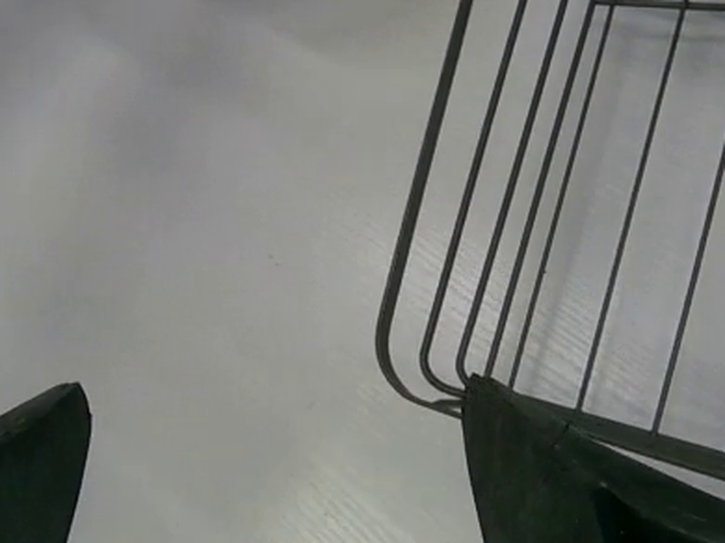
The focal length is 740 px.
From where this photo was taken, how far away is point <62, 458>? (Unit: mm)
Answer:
128 millimeters.
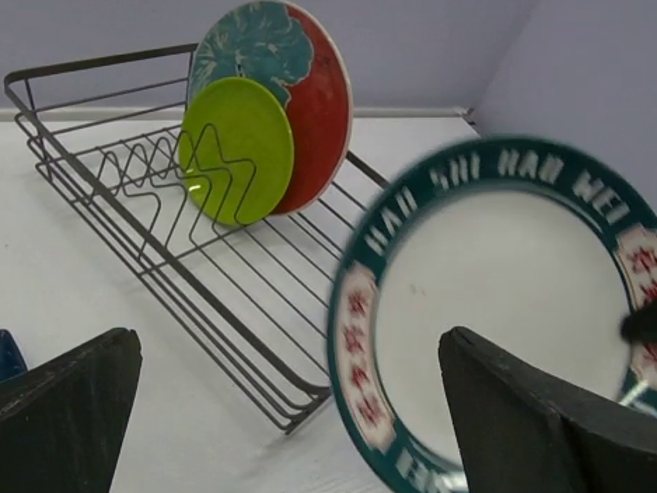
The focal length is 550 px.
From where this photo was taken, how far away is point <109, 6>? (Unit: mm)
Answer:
604 millimeters.
